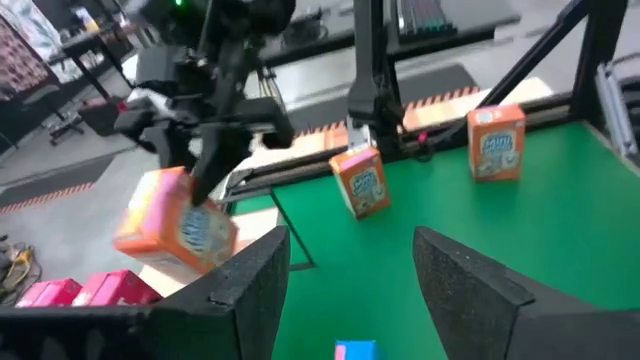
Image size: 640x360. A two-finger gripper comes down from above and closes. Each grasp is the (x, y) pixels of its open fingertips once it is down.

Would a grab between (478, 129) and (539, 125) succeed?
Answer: No

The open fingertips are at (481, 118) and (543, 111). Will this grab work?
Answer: No

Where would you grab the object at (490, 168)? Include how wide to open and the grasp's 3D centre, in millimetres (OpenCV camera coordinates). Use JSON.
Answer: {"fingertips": [[462, 132], [525, 125]], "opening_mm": 90, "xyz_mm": [269, -85, 509]}

